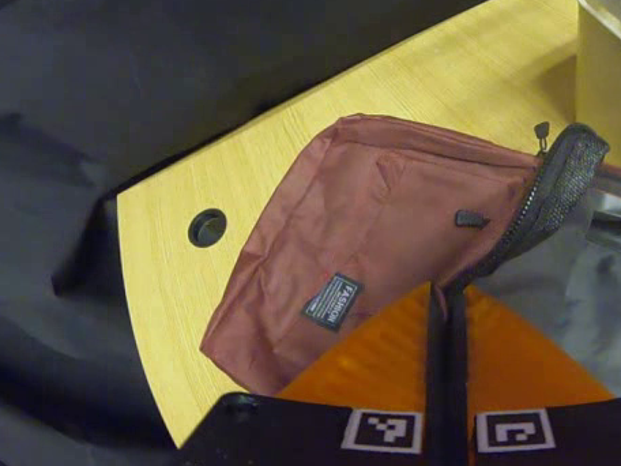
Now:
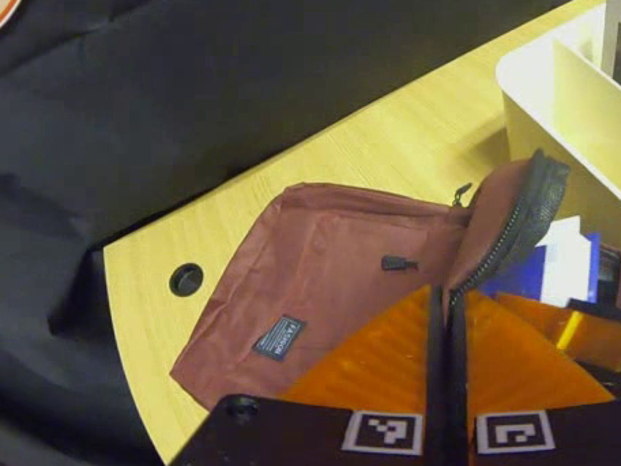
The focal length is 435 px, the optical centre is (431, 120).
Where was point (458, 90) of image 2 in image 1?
[511, 23]
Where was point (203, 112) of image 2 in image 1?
[236, 40]
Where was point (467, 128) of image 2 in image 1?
[522, 62]
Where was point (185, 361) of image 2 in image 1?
[217, 326]
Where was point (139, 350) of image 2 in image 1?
[152, 311]
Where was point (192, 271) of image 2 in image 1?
[214, 218]
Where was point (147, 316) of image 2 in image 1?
[162, 272]
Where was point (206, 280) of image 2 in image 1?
[230, 228]
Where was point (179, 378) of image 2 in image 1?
[206, 344]
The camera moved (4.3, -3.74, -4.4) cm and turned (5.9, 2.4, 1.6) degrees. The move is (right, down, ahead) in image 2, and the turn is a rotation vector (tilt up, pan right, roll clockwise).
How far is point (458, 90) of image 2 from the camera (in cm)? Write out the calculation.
Match in image 1: (511, 23)
Lens distortion: too large to triangulate
Estimated depth ≈ 66.6 cm
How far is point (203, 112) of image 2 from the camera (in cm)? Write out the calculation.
Match in image 1: (236, 40)
Lens distortion: too large to triangulate
Estimated depth ≈ 48.2 cm
